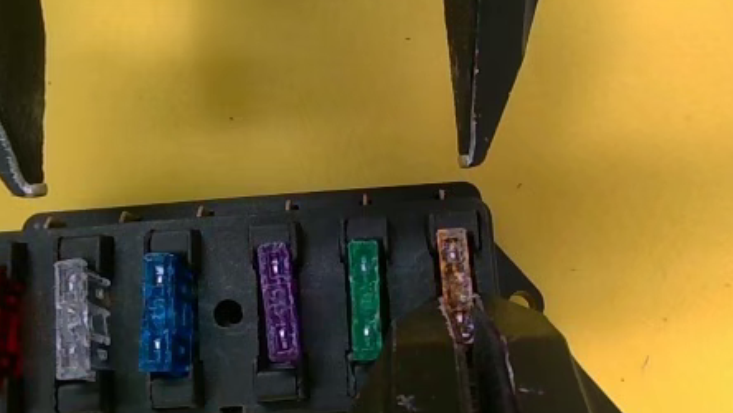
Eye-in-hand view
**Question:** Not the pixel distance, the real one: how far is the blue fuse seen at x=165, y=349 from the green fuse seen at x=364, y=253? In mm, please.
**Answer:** Estimated: 38 mm.

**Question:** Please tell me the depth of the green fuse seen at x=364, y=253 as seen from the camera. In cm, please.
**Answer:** It's roughly 11.4 cm from the lens.

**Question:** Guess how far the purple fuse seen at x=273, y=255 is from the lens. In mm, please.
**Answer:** 115 mm or so.

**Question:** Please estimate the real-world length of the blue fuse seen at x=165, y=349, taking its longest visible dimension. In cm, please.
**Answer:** It measures roughly 2.1 cm.

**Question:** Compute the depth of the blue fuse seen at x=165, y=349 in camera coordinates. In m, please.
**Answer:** Close to 0.110 m.

